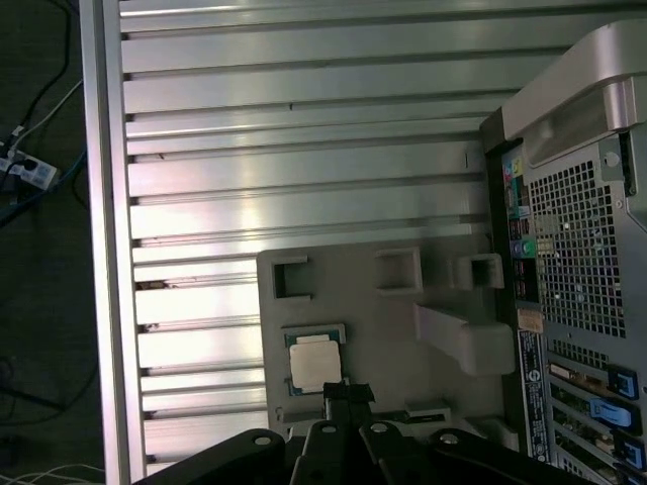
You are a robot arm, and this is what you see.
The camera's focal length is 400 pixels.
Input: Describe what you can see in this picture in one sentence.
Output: A black gripper reaches over a grey moulded plastic holder with a computer processor in it, on a ridged metal surface beside an open computer case.
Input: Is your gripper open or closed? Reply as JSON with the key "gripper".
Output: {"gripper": "closed"}
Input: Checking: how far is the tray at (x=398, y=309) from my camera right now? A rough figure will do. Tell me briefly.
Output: 366mm.
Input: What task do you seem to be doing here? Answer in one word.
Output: Assembly
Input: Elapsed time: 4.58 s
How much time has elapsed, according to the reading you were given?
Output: The elapsed time is 4.58 s.
